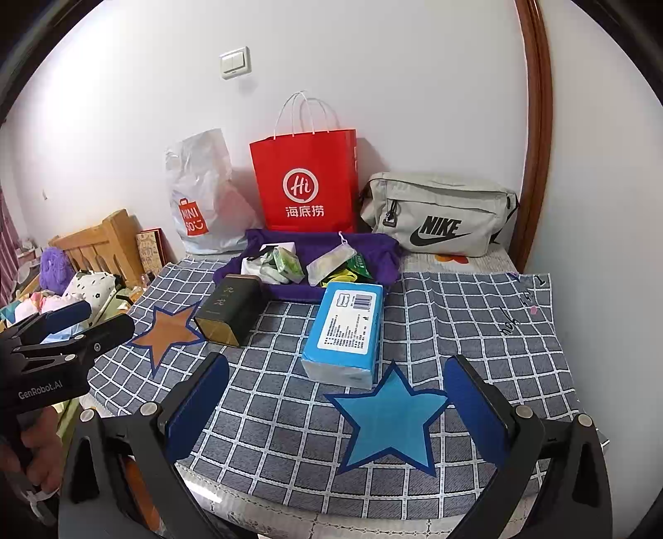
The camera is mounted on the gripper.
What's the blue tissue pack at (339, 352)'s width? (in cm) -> 9.0 centimeters
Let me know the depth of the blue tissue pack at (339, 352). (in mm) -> 307 millimeters
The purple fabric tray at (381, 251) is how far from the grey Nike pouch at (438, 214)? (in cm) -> 15.5 centimeters
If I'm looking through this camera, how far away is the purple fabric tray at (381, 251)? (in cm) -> 53.9 centimeters
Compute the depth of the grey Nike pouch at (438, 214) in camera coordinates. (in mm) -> 514 millimeters
